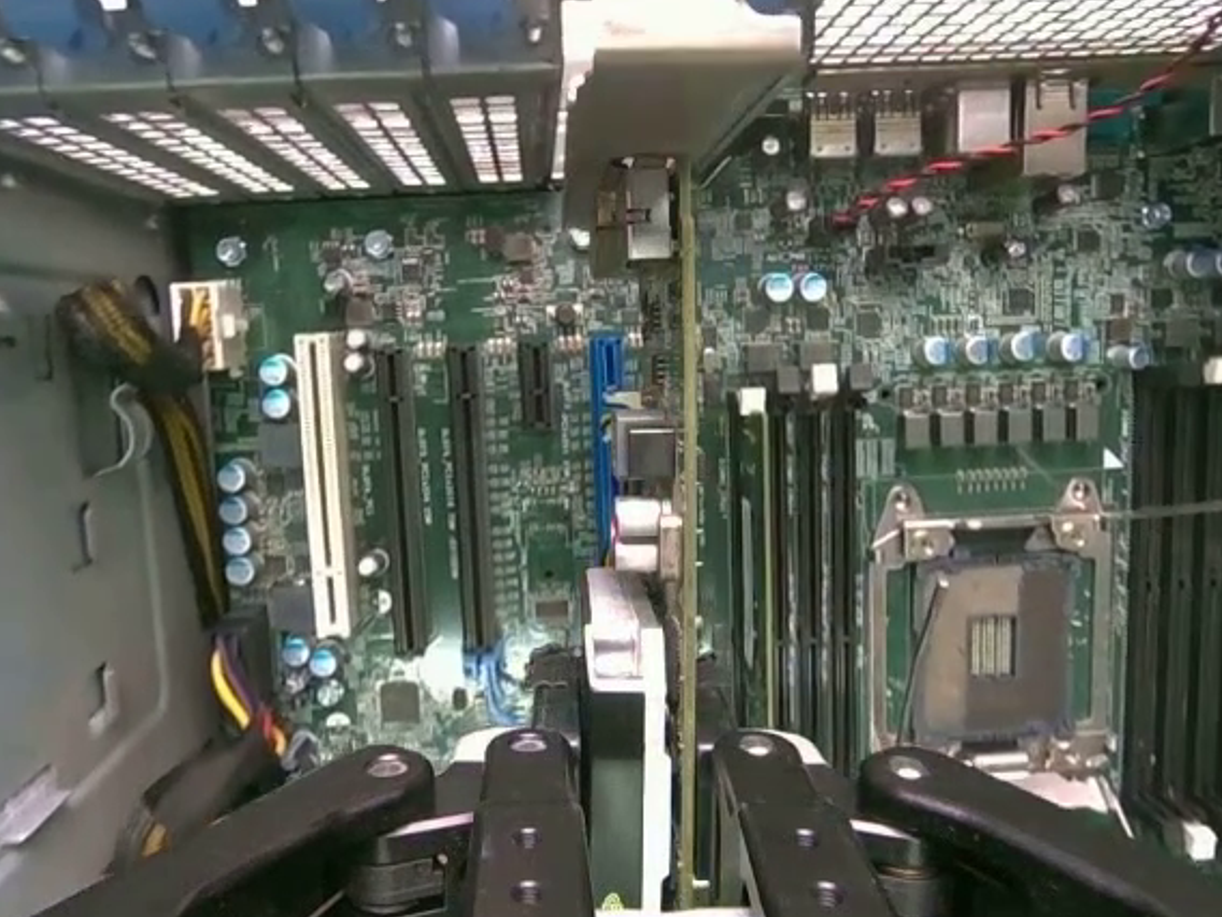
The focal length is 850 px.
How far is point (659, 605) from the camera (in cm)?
14.2
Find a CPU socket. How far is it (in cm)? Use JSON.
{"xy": [986, 631], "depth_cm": 25.9}
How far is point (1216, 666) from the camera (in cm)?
26.3
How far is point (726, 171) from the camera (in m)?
0.244
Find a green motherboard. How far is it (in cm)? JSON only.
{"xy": [472, 287], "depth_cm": 24.4}
